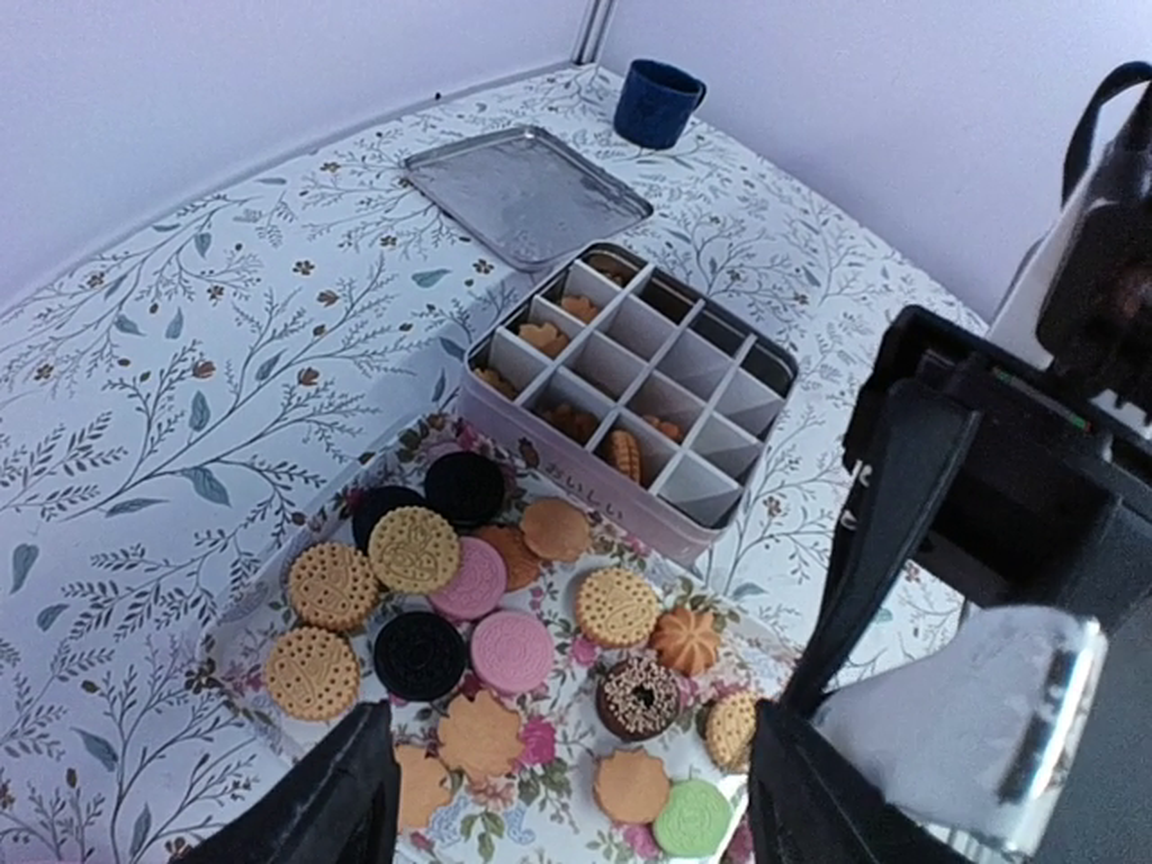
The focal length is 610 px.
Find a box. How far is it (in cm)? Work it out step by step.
Position in the image: (661, 351)
Endpoints: (514, 311), (752, 472)
Size in the image = sqrt((752 - 514)**2 + (472 - 311)**2) = 287 px
Actual size ~ 18.4 cm
Depth = focal length * actual size / size in the image = 610 * 18.4 / 287 = 39.1 cm
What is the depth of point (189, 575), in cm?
28.2
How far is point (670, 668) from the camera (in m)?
0.318
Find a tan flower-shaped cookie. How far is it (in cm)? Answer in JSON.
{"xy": [477, 733], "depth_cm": 26.4}
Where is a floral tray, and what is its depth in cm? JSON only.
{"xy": [537, 814], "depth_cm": 26.0}
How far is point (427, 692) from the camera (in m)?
0.271
